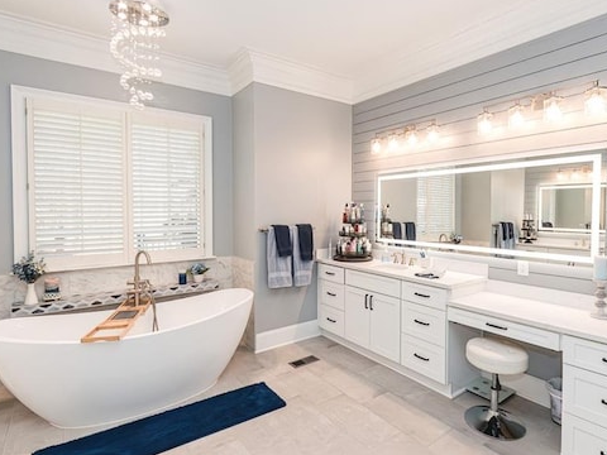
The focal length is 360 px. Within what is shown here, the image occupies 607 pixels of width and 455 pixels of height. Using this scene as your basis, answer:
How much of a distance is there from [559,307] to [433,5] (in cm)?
244

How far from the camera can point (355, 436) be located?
238 centimetres

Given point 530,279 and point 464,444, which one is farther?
point 530,279

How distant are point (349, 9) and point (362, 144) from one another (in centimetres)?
172

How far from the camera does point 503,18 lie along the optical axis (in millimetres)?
2671

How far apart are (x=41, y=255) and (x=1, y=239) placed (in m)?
0.30

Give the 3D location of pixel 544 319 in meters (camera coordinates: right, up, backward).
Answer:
(1.54, -0.58, -2.18)

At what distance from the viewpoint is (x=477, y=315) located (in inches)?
98.0

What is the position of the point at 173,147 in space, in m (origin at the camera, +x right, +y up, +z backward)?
(-1.36, 0.85, -3.85)

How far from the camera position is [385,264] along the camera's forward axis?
12.2 ft

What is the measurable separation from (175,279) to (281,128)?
1983 mm

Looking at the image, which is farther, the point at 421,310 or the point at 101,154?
the point at 101,154

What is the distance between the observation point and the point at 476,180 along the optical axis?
305cm

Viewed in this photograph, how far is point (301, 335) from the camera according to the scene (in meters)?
4.09

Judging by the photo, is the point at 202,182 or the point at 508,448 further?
the point at 202,182

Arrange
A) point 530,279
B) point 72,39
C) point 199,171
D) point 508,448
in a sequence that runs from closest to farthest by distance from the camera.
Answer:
point 508,448 < point 530,279 < point 72,39 < point 199,171

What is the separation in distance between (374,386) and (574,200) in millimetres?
2132

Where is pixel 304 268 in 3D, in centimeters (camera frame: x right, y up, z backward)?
(2, -45, -396)

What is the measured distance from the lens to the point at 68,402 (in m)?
2.46

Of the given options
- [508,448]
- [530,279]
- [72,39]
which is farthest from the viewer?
[72,39]

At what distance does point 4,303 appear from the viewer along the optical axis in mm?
3163

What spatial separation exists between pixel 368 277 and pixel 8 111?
343cm

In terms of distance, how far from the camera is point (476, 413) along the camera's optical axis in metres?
2.53
